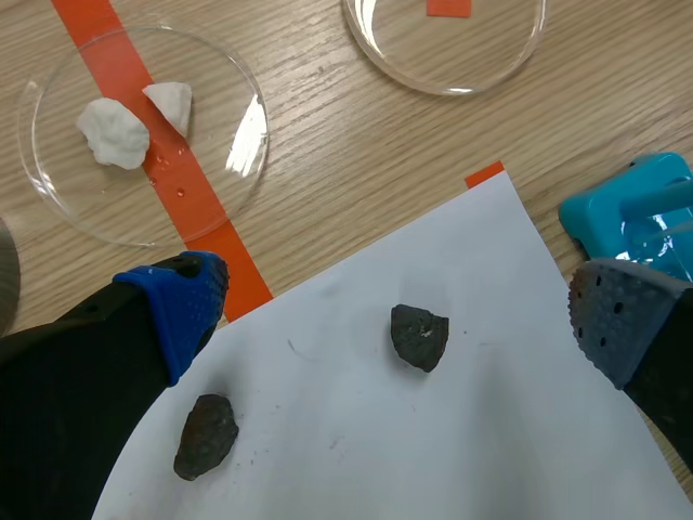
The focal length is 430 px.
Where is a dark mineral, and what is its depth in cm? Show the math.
Pixel: (419, 336)
Opposite edges: (390, 329), (445, 347)
Size in pixels = √((445 - 390)² + (347 - 329)²) = 58 px
Real size ≈ 2.3 cm
Depth = focal length × real size / size in pixels = 430 × 2.3 / 58 = 17.1 cm
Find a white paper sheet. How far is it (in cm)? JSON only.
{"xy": [433, 455], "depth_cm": 17.5}
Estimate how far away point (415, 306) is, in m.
0.179
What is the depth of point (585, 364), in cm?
18.6
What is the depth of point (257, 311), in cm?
17.0
